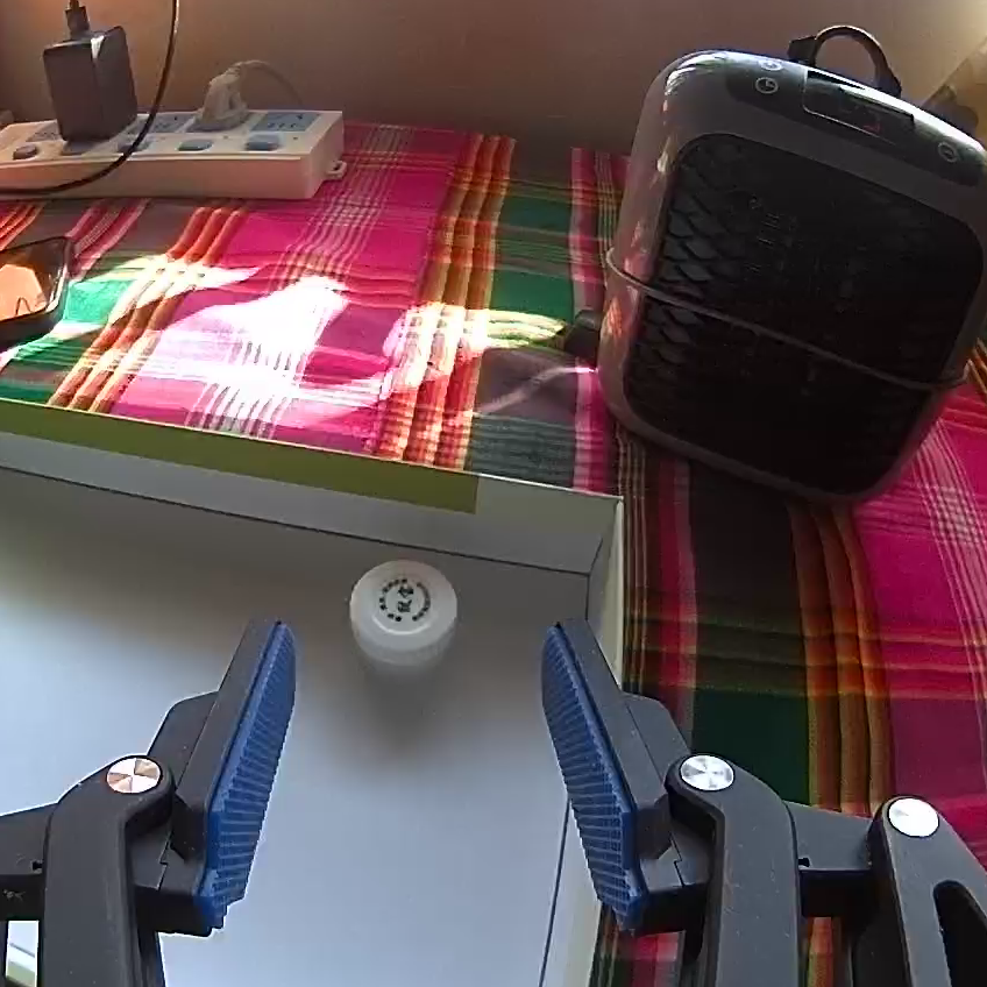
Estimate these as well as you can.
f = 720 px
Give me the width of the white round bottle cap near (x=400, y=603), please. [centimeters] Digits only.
2.6

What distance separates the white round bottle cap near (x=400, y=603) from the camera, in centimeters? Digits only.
17.6

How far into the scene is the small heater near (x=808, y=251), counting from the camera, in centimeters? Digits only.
16.6

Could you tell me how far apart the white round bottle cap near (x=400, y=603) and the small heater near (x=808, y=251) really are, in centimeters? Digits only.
14.3

